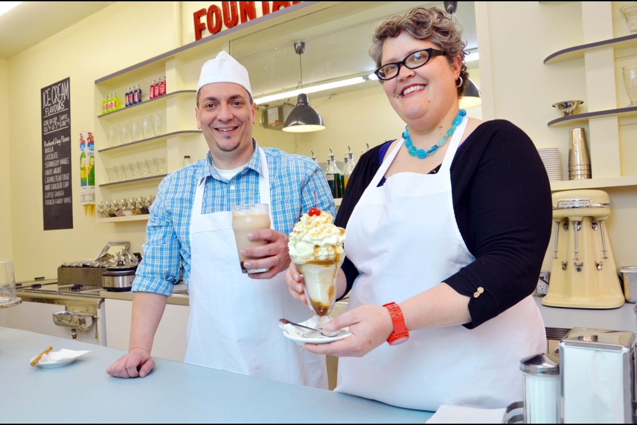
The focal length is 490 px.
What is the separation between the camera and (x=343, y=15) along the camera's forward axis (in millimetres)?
3406

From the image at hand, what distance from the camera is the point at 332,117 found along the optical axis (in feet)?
12.5

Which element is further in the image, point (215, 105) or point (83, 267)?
point (83, 267)

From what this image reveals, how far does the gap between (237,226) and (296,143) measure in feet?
9.05

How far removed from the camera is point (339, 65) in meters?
3.77

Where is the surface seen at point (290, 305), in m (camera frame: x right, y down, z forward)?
(-0.10, 0.33, 1.75)

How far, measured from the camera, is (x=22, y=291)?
4.09 metres

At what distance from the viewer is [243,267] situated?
49.6 inches

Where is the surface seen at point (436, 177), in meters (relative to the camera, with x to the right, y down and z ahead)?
(0.29, -0.08, 1.17)

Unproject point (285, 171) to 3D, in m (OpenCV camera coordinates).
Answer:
(-0.13, -0.16, 1.85)

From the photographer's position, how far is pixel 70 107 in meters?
5.29

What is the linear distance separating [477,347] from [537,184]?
0.39 m

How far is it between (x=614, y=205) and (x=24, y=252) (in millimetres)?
6226

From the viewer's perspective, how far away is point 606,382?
72 cm

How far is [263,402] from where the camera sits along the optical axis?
3.32 feet

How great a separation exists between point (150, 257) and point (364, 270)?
88cm

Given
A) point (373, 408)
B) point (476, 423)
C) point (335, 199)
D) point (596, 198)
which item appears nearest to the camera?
point (476, 423)

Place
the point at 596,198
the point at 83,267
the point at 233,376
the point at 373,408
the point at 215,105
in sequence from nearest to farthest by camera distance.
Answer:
the point at 373,408, the point at 233,376, the point at 215,105, the point at 596,198, the point at 83,267

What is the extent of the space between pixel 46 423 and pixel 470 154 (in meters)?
1.06

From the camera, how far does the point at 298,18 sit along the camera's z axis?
3514 millimetres

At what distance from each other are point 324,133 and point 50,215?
365cm

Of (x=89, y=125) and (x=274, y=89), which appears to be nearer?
(x=274, y=89)

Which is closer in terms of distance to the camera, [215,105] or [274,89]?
[215,105]
